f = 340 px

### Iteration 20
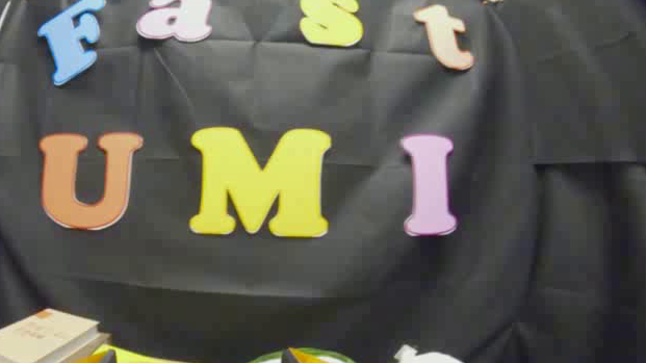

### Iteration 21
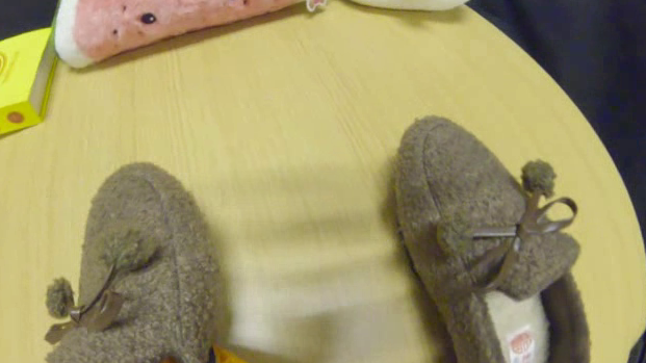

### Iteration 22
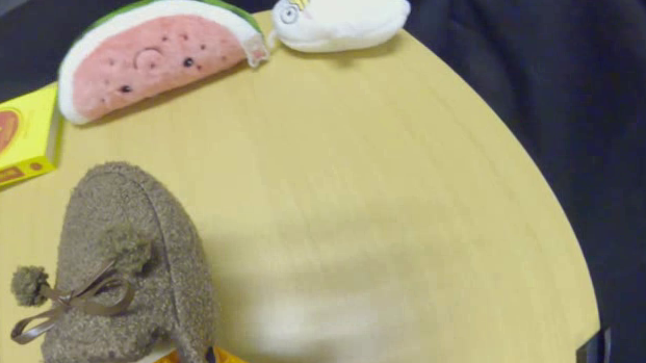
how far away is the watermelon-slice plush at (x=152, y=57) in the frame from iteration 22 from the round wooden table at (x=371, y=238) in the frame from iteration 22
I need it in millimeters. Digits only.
348

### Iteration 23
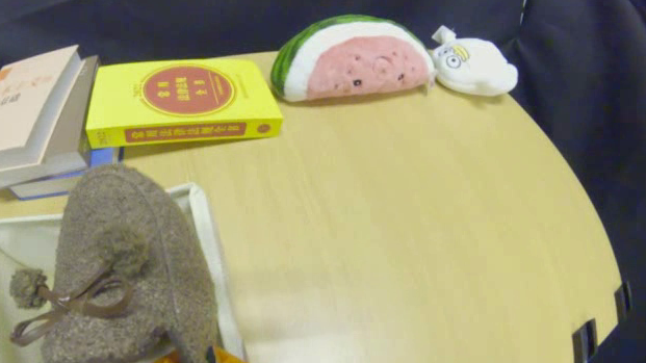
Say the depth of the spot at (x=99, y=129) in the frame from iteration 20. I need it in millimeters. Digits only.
781
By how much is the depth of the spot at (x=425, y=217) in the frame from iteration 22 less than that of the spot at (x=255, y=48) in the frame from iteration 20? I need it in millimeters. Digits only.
556
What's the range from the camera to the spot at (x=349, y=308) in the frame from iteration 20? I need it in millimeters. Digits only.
839
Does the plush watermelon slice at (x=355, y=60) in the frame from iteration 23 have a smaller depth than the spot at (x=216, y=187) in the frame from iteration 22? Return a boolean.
false
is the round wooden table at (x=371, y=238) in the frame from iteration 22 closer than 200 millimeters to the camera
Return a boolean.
false
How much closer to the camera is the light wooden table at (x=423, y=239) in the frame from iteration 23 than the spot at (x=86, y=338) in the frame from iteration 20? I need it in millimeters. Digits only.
108
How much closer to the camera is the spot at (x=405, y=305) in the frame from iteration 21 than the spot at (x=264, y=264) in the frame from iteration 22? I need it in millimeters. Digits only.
105
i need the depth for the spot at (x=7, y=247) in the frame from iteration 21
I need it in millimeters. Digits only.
164
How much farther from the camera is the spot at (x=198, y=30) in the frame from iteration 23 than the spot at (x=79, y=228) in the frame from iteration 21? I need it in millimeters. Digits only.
438
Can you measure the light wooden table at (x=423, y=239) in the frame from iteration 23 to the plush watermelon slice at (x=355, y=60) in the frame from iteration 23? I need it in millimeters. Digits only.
315
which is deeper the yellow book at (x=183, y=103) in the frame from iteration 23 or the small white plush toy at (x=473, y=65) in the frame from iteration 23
small white plush toy
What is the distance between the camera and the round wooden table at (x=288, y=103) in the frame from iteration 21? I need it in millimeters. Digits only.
268
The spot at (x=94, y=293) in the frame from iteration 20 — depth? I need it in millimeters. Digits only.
704
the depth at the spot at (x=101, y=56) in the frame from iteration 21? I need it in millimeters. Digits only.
274
